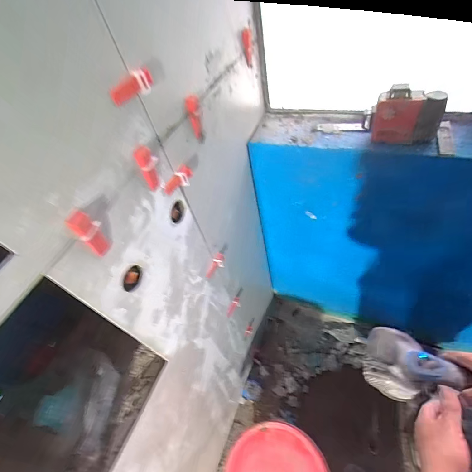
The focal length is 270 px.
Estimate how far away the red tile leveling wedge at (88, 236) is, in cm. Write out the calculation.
Opposite edges: (70, 214), (109, 248)
Real size ≈ 6.7 cm
Size in pixels = √((109 − 70)² + (248 − 214)²) = 52 px
Depth = focal length × real size ÷ size in pixels = 270 × 6.7 ÷ 52 = 34.8 cm
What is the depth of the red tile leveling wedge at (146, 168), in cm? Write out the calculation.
Opposite edges: (139, 145), (158, 187)
Real size ≈ 7.0 cm
Size in pixels = √((158 − 139)² + (187 − 145)²) = 46 px
Depth = focal length × real size ÷ size in pixels = 270 × 7.0 ÷ 46 = 41.1 cm
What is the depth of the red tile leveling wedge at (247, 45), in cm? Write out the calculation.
Opposite edges: (246, 27), (248, 67)
Real size ≈ 8.3 cm
Size in pixels = √((248 − 246)² + (67 − 27)²) = 40 px
Depth = focal length × real size ÷ size in pixels = 270 × 8.3 ÷ 40 = 56.0 cm
